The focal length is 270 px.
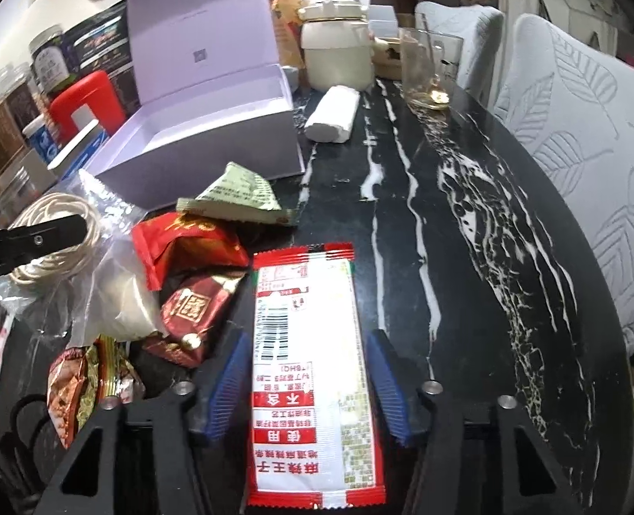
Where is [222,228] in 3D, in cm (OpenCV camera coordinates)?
(-5.7, -1.7, 15.4)

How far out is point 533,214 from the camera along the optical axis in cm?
17.0

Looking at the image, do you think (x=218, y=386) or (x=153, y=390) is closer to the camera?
(x=218, y=386)

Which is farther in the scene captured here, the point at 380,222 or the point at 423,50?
the point at 423,50

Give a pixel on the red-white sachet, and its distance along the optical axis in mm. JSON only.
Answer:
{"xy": [313, 372], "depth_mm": 113}

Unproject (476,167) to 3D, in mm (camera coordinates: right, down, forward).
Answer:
(152, -86, 210)

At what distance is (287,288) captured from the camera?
0.14m

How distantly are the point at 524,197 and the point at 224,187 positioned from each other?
245 mm

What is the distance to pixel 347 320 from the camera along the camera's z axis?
0.410 ft

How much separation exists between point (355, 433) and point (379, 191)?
0.533 ft

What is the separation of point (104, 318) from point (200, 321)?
5.5cm

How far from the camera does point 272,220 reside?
0.549 ft

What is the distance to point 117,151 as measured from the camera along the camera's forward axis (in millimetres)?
244

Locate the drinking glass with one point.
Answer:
(422,68)

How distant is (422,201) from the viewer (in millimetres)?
184

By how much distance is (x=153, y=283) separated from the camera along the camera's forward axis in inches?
4.88

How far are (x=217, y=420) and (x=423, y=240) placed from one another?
0.493ft

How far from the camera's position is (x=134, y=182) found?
185mm

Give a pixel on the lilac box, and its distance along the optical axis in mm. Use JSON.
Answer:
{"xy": [209, 163], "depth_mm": 191}

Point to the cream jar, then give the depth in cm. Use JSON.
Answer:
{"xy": [335, 54], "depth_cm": 27.5}

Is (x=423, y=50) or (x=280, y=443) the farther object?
(x=423, y=50)
